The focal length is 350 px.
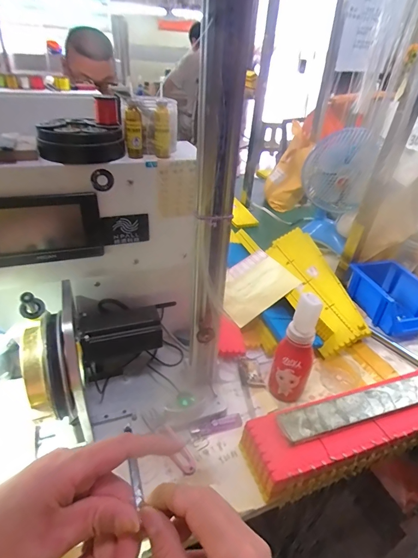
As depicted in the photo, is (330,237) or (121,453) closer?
(121,453)

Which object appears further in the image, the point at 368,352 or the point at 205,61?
the point at 368,352

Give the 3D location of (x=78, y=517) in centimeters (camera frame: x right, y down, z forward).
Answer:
(-9.3, 17.1, 24.8)

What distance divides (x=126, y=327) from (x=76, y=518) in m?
0.281

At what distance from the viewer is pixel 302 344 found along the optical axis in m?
0.497

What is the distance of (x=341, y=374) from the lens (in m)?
0.603

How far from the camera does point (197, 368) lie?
1.708ft

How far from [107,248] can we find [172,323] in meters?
0.214

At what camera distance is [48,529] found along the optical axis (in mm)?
233

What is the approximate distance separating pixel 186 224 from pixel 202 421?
28.3 cm

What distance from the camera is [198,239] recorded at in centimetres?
39.7

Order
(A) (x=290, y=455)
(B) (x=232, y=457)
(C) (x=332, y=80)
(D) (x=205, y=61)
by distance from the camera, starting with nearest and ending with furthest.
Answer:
(D) (x=205, y=61) → (A) (x=290, y=455) → (B) (x=232, y=457) → (C) (x=332, y=80)

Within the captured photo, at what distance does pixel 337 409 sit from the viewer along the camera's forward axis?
18.37 inches

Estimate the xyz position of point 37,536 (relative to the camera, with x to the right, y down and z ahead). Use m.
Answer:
(-0.113, 0.170, 0.228)

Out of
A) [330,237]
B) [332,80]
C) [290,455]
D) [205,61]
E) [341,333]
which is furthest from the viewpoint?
[332,80]

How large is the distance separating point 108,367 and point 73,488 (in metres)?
0.338

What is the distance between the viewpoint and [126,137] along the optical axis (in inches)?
16.59

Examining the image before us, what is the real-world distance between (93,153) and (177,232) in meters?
0.146

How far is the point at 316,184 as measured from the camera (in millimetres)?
970

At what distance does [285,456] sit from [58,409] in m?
0.266

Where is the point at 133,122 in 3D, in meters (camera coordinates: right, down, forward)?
(-0.090, -0.186, 0.410)

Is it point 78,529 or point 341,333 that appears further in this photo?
point 341,333

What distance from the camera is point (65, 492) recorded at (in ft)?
0.804
